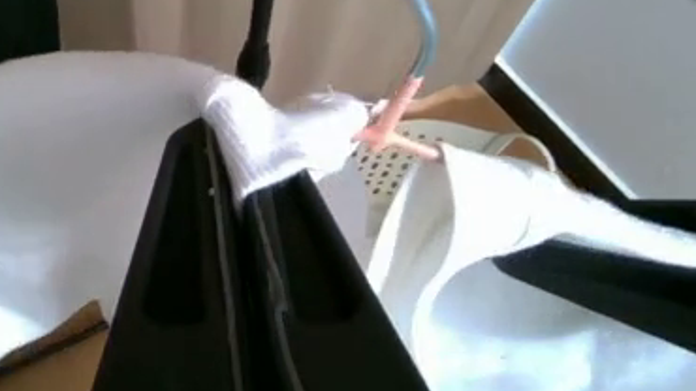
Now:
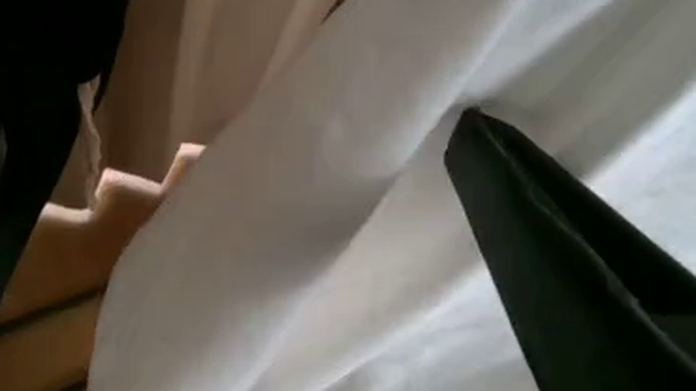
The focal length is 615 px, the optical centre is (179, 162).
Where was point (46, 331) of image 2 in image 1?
[44, 375]
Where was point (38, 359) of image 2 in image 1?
out of view
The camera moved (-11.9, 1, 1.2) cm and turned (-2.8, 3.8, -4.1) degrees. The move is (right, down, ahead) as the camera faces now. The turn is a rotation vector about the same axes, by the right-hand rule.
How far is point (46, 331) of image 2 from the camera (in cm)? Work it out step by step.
Match in image 1: (44, 375)
Lens distortion: small
With the camera's turn undone = (44, 375) rotated by (2.8, -3.8, 4.1) degrees = (-11, 334)
Shift in x = -11 - 46 = -57 px
Pixels from centre = -11 - 179 = -190 px
Depth = (focal length · move right - pixels from centre · move ahead) / shift = (615 · (-11.9) - (-190) · 1.2) / (-57) = (-7318.5 - (-228)) / (-57) = -7090.5 / (-57) = 124.4 cm
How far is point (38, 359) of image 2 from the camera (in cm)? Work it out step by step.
Match in image 1: out of view, so can't triangulate
Estimated depth ≈ 121.7 cm
